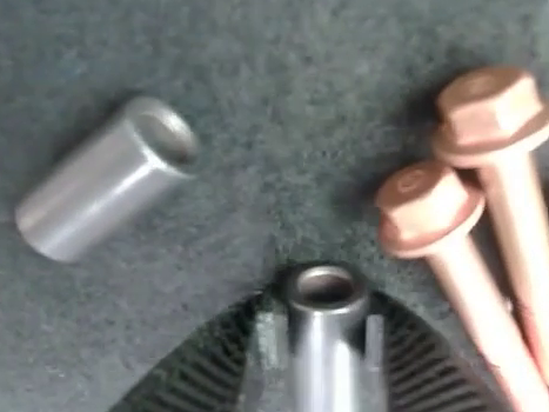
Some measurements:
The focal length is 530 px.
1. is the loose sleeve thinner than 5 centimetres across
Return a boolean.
true
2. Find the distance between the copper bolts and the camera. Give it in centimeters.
10.6 centimetres
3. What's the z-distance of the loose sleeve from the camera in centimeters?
11.9 centimetres
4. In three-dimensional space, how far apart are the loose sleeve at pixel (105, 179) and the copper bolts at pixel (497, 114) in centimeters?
8.5 centimetres
